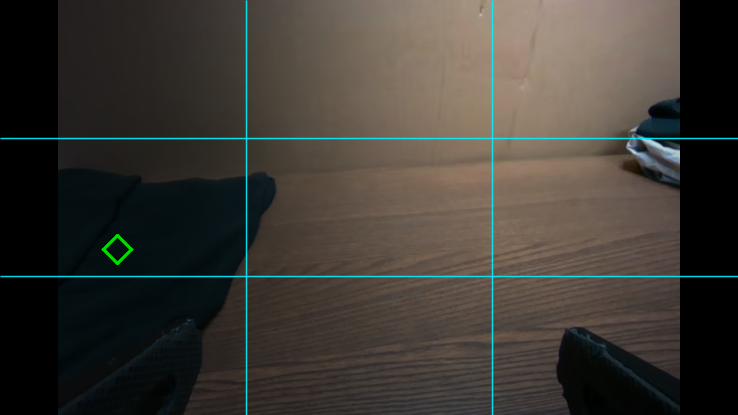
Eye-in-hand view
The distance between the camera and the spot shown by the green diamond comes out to 15.3 inches.
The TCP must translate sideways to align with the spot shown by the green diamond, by 11.0 inches to the left.
